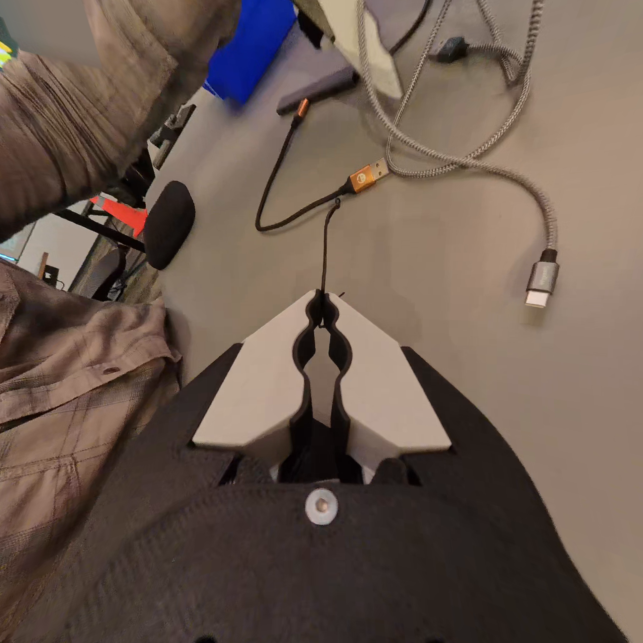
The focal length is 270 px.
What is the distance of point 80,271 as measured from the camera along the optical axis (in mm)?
4169

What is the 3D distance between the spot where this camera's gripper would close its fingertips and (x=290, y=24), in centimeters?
49.1

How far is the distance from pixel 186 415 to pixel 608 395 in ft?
0.508

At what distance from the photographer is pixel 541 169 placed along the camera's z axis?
0.146 m

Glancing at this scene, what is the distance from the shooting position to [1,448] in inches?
7.31

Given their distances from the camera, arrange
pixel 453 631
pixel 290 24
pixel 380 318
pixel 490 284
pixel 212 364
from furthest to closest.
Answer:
pixel 290 24 → pixel 380 318 → pixel 490 284 → pixel 212 364 → pixel 453 631

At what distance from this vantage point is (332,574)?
4.2 centimetres

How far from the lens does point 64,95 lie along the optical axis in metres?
0.272

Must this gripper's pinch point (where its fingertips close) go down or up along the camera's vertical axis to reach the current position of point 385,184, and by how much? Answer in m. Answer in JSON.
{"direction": "up", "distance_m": 0.092}

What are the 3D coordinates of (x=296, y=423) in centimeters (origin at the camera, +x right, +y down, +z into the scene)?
(-0.6, 2.6, 7.0)

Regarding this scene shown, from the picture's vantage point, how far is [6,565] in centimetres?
16.6

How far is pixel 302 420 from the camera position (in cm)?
7.2

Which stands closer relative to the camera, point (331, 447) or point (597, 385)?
point (597, 385)

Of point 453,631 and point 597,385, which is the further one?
point 597,385

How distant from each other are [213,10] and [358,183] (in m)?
0.208

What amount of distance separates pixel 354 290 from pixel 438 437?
0.143 m

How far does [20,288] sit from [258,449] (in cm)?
38.2

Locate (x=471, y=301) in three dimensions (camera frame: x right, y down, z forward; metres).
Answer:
(0.083, -0.011, 0.149)

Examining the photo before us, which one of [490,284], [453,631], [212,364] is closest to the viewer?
[453,631]

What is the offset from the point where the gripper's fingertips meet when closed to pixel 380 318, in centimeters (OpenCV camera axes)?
(4.0, 1.3, 2.8)

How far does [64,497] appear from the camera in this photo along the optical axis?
0.193 m

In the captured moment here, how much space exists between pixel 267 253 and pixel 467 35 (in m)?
0.232

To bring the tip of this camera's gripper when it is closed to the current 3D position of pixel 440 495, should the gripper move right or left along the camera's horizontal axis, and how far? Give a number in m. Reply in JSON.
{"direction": "right", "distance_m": 0.024}

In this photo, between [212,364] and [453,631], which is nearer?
[453,631]

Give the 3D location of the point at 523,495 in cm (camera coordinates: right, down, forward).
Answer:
(4.1, 3.6, 5.5)

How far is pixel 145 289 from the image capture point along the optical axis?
2608mm

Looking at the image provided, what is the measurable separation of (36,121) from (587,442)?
50.1cm
